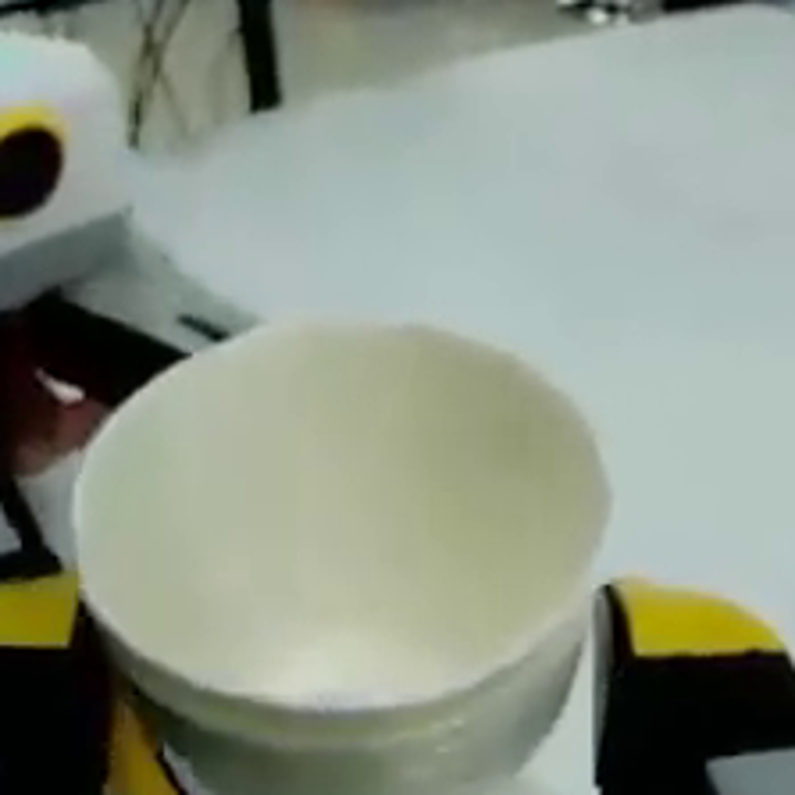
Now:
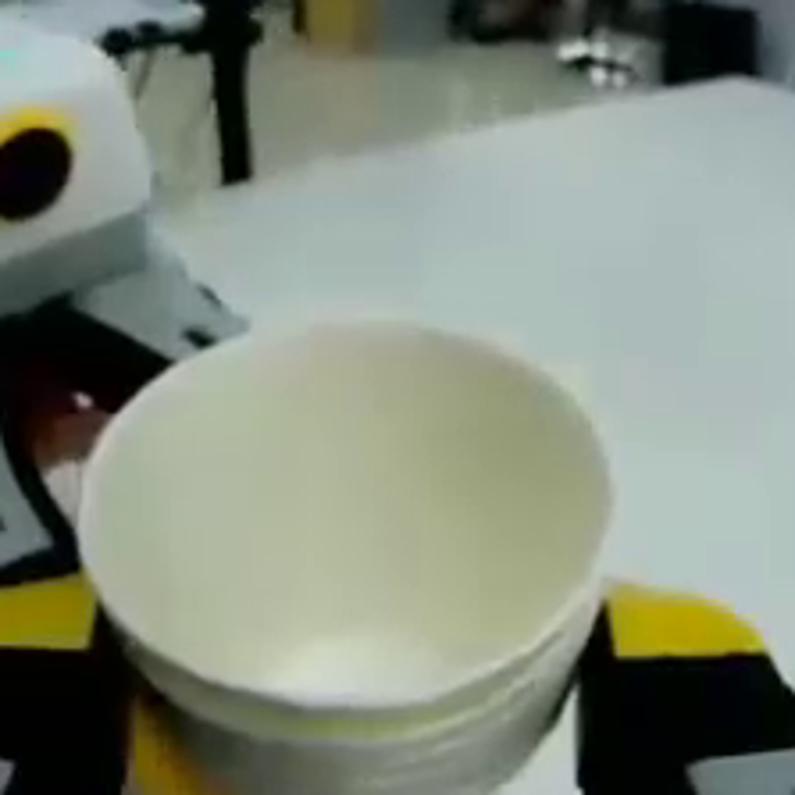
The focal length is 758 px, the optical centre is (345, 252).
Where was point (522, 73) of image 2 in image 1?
[522, 15]
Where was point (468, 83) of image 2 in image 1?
[469, 26]
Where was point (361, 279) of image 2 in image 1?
[409, 188]
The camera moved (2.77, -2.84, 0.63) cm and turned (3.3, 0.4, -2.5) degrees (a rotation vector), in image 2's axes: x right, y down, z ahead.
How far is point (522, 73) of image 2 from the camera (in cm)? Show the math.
Same point in image 1: (522, 15)
Lens distortion: too large to triangulate
Estimated depth: about 475.5 cm
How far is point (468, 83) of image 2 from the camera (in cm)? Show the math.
Same point in image 1: (469, 26)
Lens distortion: too large to triangulate
Estimated depth: about 443.9 cm
